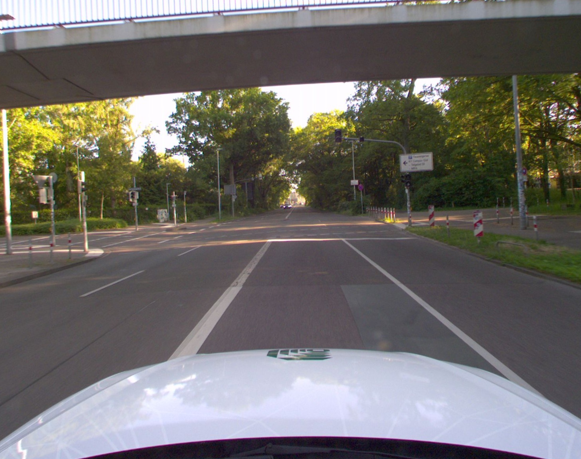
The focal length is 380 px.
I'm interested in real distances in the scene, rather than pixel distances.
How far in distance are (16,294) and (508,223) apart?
1971 centimetres

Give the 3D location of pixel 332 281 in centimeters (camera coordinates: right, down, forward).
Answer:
(82, 98, 746)

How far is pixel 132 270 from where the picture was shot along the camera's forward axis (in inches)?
422

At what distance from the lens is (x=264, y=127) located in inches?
2006

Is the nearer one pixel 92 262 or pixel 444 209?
pixel 92 262

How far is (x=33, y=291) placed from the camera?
8831 mm

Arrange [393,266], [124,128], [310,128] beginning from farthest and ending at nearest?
[310,128]
[124,128]
[393,266]

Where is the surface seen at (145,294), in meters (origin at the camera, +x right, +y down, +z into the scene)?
(-2.67, 1.17, 7.21)

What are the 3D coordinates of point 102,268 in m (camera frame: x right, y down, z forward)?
(-5.61, 1.14, 11.63)

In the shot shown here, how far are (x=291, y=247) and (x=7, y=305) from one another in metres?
8.16

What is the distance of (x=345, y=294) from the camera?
6440mm

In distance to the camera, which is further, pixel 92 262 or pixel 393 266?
pixel 92 262

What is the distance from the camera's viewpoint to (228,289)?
705 cm

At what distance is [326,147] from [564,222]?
49.6m

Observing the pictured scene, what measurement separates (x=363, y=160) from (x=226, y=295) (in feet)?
169

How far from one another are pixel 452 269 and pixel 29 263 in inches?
508

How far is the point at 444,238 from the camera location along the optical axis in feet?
46.1

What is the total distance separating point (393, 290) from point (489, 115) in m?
20.1

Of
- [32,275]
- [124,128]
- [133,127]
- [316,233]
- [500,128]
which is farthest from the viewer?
[133,127]

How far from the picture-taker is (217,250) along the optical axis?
14123 mm

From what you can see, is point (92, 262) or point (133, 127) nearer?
point (92, 262)

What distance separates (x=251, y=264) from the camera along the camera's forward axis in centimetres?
986

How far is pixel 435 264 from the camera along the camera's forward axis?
9.32m
